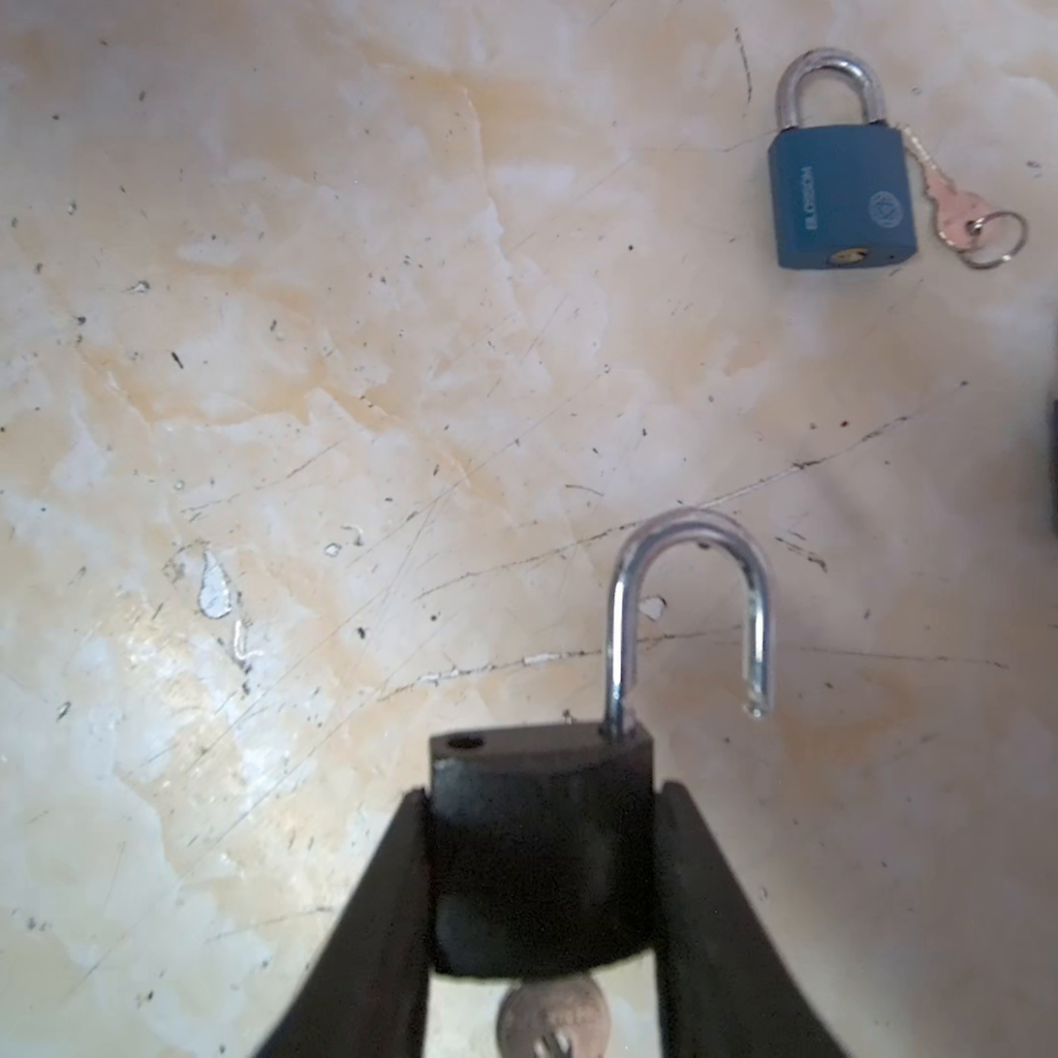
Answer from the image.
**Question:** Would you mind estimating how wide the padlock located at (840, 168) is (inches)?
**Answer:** around 1.5 inches

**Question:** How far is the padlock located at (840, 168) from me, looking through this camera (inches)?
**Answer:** around 7.2 inches

